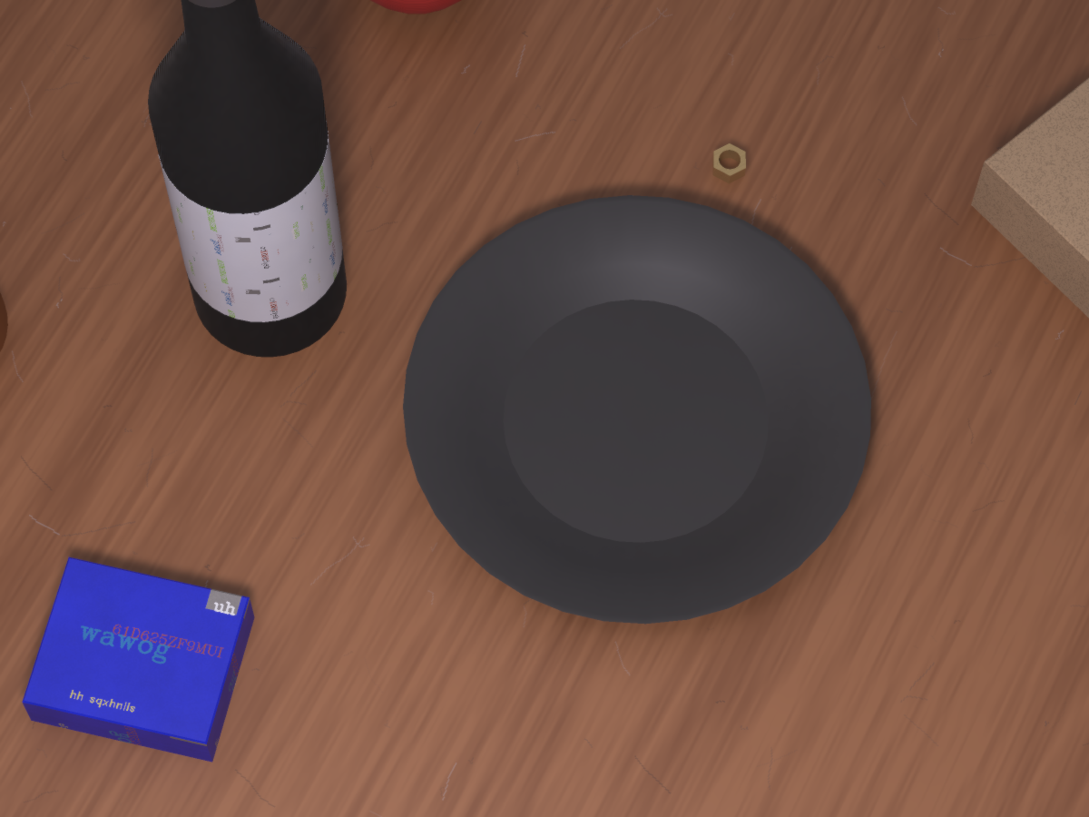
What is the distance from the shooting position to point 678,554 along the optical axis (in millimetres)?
1361

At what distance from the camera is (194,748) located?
1.311 meters

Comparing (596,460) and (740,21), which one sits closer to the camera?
(596,460)

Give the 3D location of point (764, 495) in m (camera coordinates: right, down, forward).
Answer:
(0.105, 0.041, 1.374)

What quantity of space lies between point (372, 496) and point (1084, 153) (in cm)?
38.4

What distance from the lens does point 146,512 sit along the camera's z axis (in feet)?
4.515

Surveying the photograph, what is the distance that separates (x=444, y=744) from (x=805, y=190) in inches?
13.37

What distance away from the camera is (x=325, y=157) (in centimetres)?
128.6

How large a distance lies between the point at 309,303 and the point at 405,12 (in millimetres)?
179

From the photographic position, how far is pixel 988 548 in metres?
1.372

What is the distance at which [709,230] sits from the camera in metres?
1.417

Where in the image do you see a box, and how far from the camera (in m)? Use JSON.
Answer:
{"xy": [139, 659], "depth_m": 1.316}

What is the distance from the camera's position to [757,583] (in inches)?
52.75

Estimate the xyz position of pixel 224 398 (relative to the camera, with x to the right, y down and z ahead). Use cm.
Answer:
(-15.5, -0.5, 140.0)

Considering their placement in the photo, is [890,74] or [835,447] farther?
[890,74]

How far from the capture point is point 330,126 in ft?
4.796

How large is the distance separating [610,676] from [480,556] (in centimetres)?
8.2

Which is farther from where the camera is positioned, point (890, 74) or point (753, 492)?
point (890, 74)
